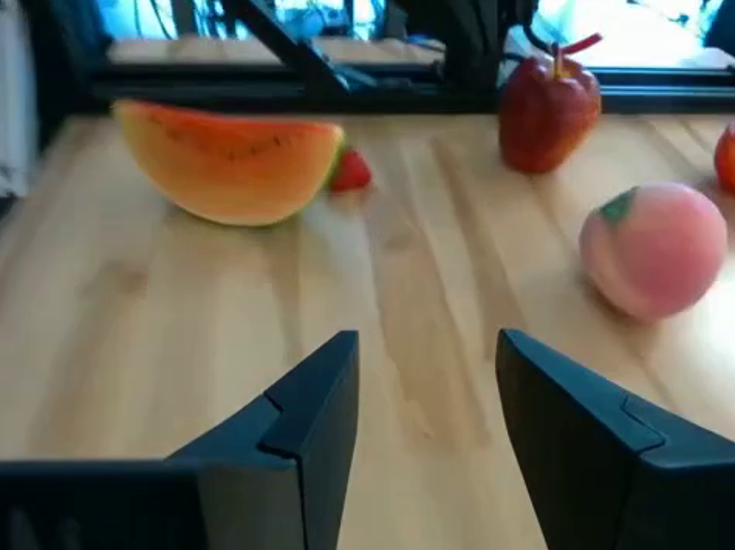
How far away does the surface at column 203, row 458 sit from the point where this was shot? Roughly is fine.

6 cm

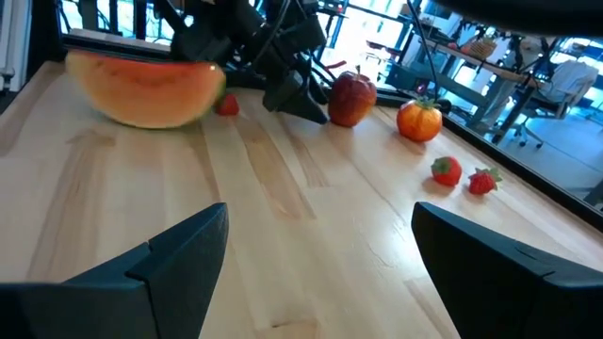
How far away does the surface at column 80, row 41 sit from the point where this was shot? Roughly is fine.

45 cm

